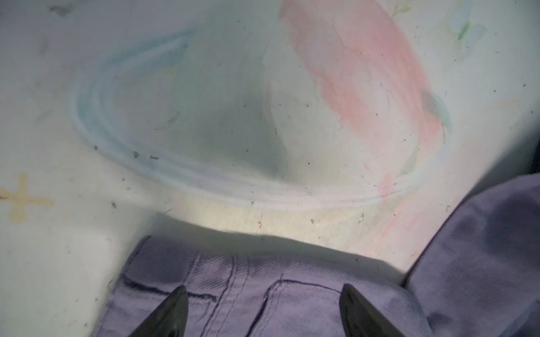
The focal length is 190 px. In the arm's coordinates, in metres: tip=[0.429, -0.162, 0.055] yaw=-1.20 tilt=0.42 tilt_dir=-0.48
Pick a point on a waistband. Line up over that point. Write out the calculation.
Waistband: pixel (292, 268)
Going straight down, the gripper lands at: (243, 245)
Gap right in the picture ~ 0.036 m
Gap up in the picture ~ -0.021 m
Picture right, in the arm's axes = (cos(yaw), sin(yaw)) = (cos(-1.20), sin(-1.20)) = (0.362, -0.932)
Picture up, in the arm's axes = (-sin(yaw), cos(yaw)) = (0.932, 0.362)
Move = gap right * picture right + gap up * picture up = 0.036 * (0.362, -0.932) + (-0.021) * (0.932, 0.362) = (-0.007, -0.041) m
Goal = tip + move = (0.429, -0.162) + (-0.007, -0.041) = (0.422, -0.203) m
Distance to move = sqrt((-0.007)**2 + (-0.041)**2) = 0.042 m
Lined up before the move (within 0.02 m)? 0.042 >= 0.02, so no
